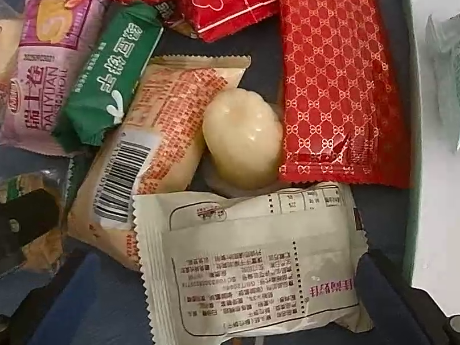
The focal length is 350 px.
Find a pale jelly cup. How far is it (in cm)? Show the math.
Pixel: (242, 139)
Edges: (204, 139), (282, 142)
Span in the image = √((282 - 204)² + (142 - 139)²) = 78 px
True span ≈ 3.0 cm
Depth = focal length · true span / span in the image = 350 · 3.0 / 78 = 13.5 cm
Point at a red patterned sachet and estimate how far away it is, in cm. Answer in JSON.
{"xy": [339, 82], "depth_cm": 14.6}
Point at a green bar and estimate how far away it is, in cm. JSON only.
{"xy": [111, 77], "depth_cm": 14.4}
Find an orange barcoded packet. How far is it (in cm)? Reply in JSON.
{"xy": [157, 145], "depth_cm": 13.1}
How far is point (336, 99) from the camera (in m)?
0.143
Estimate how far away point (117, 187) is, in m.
0.129
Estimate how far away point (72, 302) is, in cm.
8.3
